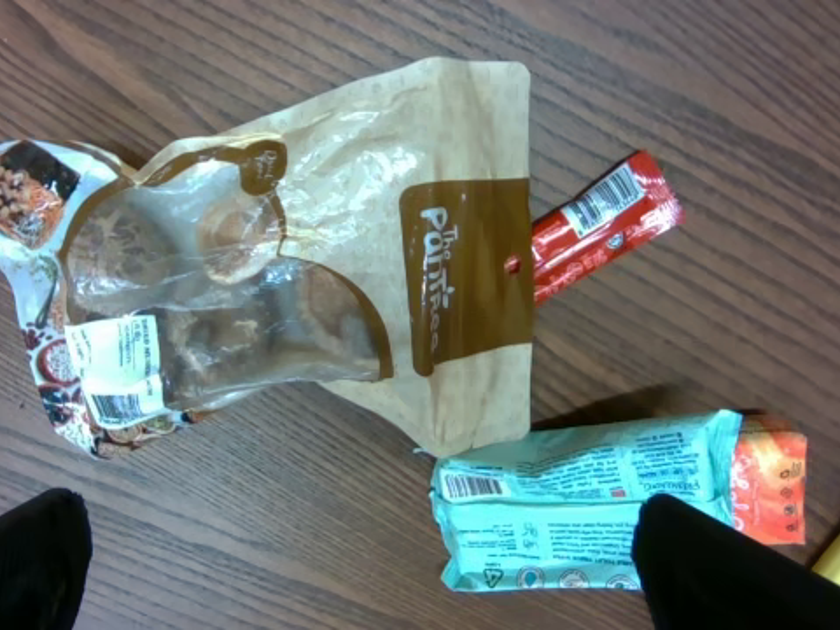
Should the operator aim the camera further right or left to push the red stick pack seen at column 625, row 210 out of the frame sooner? left
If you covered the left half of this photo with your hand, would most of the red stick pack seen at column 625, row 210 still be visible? yes
